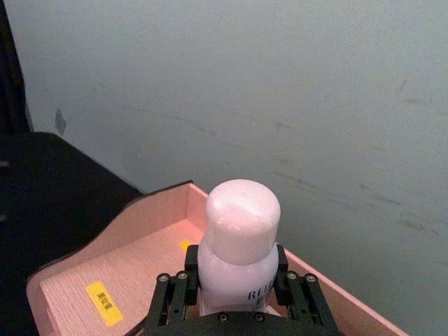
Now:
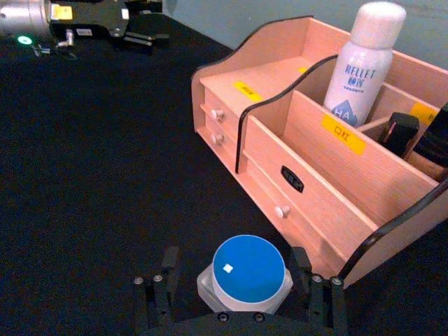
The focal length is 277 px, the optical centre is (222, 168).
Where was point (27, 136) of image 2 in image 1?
out of view
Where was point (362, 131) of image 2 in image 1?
out of view
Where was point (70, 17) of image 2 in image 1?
out of view
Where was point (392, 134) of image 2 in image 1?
out of view
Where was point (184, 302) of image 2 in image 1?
out of view
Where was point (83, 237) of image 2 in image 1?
out of view
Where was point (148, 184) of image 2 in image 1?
out of view
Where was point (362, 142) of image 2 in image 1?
out of view
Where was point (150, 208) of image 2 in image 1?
out of view
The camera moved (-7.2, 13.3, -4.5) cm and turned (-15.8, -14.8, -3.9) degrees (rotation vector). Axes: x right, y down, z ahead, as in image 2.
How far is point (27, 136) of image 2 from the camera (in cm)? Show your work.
Match in image 1: out of view, so can't triangulate
Depth ≈ 38.9 cm
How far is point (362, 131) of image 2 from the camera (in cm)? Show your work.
Match in image 1: out of view, so can't triangulate
Depth ≈ 25.2 cm
